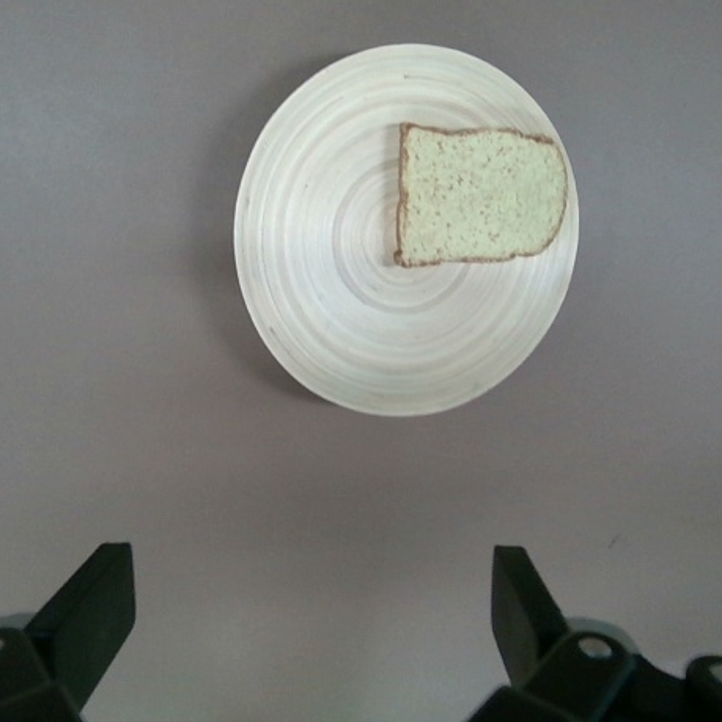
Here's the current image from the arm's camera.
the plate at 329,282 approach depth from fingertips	36.9 centimeters
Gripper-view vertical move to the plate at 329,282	Up
